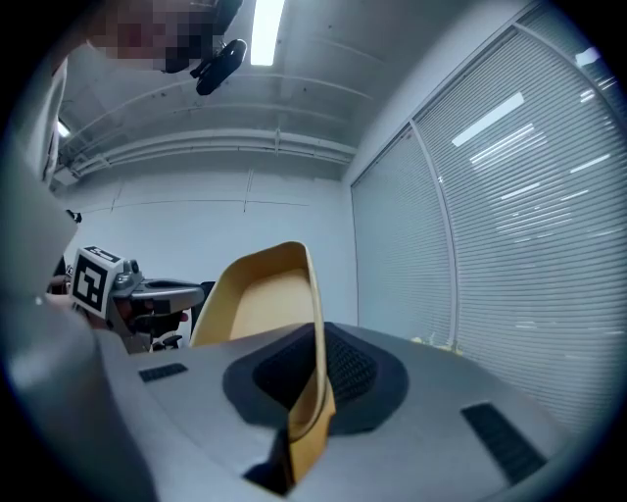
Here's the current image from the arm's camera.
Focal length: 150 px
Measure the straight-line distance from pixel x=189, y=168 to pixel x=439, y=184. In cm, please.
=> Close to 285.5 cm.
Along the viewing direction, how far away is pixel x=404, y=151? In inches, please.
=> It's roughly 37.8 in from the lens.
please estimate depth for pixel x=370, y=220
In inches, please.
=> Approximately 57.2 in.
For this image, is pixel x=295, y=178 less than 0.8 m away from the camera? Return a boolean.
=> false
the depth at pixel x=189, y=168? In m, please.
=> Roughly 1.596 m.
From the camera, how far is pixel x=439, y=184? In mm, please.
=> I'd say 710 mm.
